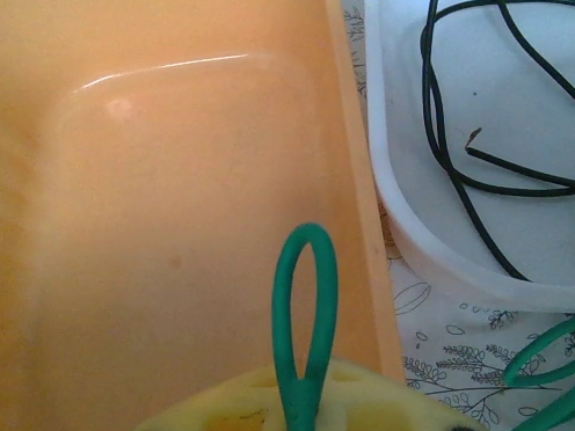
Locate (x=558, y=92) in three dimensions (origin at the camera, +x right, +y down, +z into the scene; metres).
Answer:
(0.126, -0.057, 0.205)

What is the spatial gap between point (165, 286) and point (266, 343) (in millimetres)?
50

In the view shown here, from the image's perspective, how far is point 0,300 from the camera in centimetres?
18.9

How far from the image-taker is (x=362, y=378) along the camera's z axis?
7.9cm

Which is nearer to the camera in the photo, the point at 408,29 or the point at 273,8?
the point at 273,8

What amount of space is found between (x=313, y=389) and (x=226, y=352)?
12.3 cm

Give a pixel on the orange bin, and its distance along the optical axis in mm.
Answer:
(131,203), 212 mm

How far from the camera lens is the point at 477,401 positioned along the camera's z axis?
0.164 m

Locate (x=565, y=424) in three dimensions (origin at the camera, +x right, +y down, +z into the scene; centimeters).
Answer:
(9.9, 7.5, 15.8)

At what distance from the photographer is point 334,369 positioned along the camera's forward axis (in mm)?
83

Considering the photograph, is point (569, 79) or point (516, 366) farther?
point (569, 79)

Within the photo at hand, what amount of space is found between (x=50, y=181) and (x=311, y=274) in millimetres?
135

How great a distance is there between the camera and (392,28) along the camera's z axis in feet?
0.753

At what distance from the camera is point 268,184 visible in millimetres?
206

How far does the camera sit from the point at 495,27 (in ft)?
0.735

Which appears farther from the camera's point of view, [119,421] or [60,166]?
[60,166]

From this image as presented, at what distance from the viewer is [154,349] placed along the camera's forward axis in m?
0.185

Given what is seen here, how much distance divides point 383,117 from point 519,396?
11.4 centimetres
